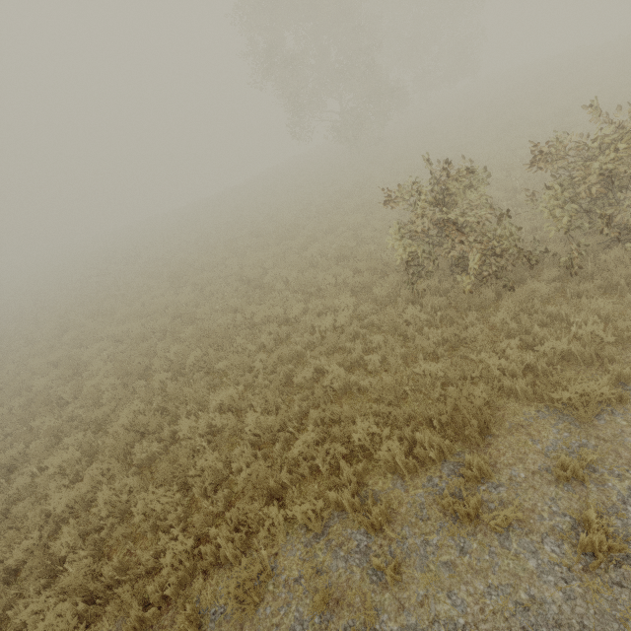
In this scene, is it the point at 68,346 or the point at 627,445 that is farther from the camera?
the point at 68,346

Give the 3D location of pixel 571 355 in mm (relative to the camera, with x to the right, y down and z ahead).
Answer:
(4194, 655, 5172)

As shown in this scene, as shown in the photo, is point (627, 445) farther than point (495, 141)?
No

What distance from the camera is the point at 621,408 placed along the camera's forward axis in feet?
13.9

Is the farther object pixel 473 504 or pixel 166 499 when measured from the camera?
pixel 166 499

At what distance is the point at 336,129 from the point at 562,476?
25834mm

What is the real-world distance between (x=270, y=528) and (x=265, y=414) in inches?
86.1

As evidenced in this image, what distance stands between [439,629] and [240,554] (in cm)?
256

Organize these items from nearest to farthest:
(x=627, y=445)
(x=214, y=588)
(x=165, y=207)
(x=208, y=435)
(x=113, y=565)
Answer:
1. (x=627, y=445)
2. (x=214, y=588)
3. (x=113, y=565)
4. (x=208, y=435)
5. (x=165, y=207)

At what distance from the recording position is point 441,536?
3795 millimetres

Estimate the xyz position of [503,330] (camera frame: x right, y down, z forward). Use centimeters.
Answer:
(355, 29, 597)

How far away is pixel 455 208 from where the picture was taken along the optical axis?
22.0 feet

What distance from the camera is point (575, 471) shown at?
12.3 feet

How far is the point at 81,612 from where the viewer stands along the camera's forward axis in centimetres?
452

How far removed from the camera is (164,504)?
5.79 meters

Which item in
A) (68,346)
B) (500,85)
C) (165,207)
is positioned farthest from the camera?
(165,207)

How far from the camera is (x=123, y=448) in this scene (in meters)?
7.06

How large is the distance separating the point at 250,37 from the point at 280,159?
32828 millimetres

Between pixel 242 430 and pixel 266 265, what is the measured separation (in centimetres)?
762

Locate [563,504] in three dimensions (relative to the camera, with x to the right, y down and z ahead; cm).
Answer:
(286, 218, 364)

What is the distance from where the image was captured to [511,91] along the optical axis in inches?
947

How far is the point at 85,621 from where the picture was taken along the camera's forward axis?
435cm
